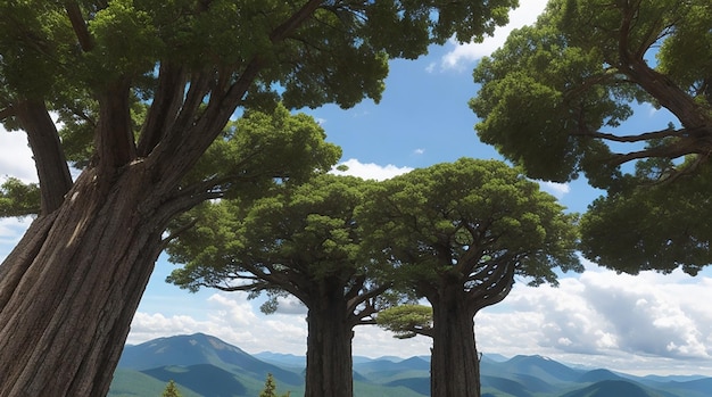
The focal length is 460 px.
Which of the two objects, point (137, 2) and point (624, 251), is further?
point (624, 251)

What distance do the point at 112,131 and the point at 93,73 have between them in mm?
1688

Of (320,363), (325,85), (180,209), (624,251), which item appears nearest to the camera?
(180,209)

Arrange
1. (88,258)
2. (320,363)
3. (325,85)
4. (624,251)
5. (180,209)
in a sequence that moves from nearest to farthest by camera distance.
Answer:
(88,258)
(180,209)
(325,85)
(624,251)
(320,363)

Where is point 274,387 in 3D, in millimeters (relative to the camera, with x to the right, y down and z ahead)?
(-5497, 12763, 31344)

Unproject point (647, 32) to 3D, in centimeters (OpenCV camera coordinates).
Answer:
(446, -254, 709)

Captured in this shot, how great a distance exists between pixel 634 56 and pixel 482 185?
843 centimetres

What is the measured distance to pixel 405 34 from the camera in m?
7.75

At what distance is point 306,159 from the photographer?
10.7 meters

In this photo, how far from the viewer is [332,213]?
20250mm

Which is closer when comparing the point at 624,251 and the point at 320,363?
the point at 624,251

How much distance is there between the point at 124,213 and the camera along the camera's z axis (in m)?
6.30

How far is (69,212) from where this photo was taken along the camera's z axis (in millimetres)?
6426

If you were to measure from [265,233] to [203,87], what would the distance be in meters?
12.5

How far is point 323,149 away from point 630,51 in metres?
6.82

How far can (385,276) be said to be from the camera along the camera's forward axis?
17.2 meters

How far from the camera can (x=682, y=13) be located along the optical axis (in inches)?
273

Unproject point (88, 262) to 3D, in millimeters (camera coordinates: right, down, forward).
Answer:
(-3369, 801, 5832)

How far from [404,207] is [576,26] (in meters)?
9.68

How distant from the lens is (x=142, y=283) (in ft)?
22.2

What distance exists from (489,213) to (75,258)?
12.6 metres

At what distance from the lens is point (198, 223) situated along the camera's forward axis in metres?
17.2
